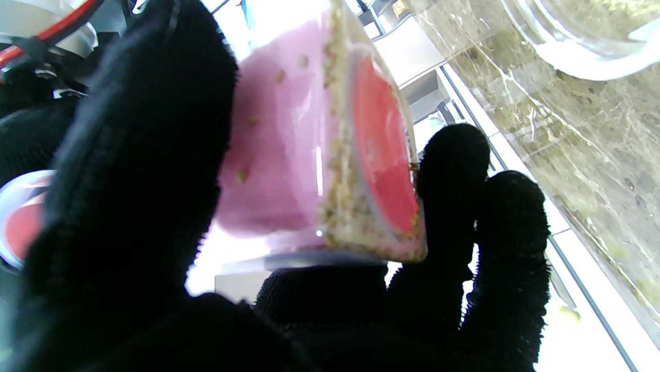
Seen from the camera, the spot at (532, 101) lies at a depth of 338 mm.
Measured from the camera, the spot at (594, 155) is 275 mm away.
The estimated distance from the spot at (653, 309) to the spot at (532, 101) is 273 mm.
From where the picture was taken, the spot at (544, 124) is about 337 mm away.
